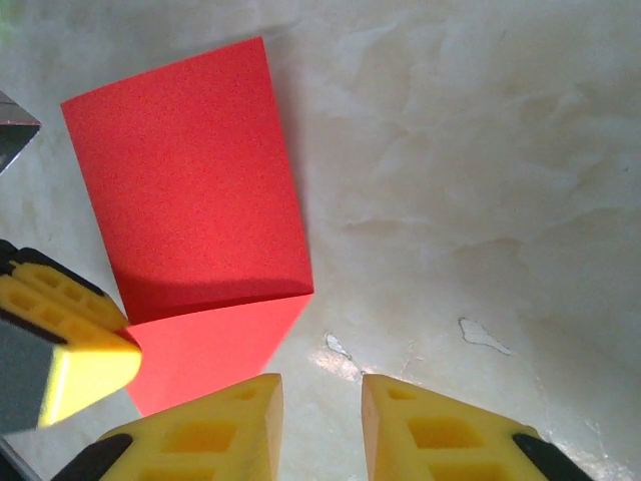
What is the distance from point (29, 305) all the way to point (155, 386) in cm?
6.5

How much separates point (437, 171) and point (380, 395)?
75 mm

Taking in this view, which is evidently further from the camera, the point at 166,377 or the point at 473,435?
the point at 166,377

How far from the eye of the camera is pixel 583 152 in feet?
0.34

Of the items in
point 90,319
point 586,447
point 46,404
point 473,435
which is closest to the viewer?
point 473,435

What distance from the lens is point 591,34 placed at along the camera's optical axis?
0.10 metres

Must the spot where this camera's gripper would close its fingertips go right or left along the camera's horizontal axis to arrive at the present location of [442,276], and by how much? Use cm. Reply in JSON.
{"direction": "right", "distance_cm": 3.8}

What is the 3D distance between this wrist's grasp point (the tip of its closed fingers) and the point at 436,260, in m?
0.06

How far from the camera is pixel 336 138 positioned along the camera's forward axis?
0.469ft

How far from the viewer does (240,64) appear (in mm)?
144

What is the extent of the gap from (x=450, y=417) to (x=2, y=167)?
0.19 metres

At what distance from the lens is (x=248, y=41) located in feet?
0.47

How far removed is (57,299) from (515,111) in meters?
0.18

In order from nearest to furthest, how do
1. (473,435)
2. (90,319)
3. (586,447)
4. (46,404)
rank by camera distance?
(473,435)
(586,447)
(46,404)
(90,319)

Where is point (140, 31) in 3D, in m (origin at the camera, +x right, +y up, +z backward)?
(-0.092, 0.110, -0.200)

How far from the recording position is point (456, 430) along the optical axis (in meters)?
0.07

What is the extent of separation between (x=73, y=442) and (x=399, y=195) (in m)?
0.29

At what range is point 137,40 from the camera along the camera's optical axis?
0.20 m

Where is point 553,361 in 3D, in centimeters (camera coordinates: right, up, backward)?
(6.6, -3.3, -11.0)

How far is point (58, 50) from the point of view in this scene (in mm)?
247

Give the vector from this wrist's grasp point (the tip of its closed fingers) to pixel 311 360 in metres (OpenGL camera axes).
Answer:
(-0.004, -0.010, -0.063)

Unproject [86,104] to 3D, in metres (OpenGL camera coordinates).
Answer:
(-0.092, 0.055, -0.154)

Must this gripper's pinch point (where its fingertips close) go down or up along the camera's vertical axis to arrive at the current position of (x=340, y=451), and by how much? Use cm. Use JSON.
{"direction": "down", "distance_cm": 4.5}

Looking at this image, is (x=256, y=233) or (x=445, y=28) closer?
(x=445, y=28)

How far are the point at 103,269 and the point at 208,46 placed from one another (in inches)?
5.69

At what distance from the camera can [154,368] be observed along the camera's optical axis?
17.9cm
